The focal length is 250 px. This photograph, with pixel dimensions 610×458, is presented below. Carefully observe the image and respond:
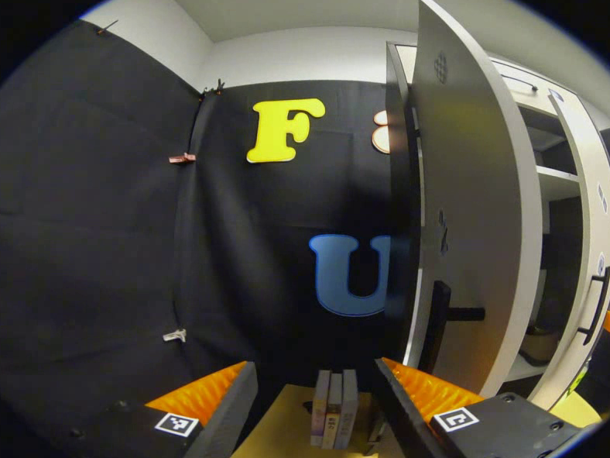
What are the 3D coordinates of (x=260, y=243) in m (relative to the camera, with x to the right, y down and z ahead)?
(-0.158, 0.058, 0.865)

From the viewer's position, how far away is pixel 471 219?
17.9cm

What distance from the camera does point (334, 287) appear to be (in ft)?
2.768

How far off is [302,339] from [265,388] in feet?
1.027

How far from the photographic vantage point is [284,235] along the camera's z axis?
0.868 m

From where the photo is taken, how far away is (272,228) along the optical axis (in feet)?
2.859

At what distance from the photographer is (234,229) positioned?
85.5 centimetres

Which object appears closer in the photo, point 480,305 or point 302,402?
point 480,305

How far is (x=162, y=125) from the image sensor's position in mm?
702

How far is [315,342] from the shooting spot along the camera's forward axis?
0.827 m

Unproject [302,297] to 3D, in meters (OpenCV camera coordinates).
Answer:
(-0.010, 0.277, 0.847)

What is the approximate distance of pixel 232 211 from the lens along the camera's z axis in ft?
2.828

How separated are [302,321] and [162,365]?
54.0 centimetres

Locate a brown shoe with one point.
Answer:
(538, 346)

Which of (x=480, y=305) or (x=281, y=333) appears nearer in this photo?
(x=480, y=305)

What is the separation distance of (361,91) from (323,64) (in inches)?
10.39

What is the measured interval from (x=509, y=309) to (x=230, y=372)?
174 mm

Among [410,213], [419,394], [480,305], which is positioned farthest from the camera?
[410,213]
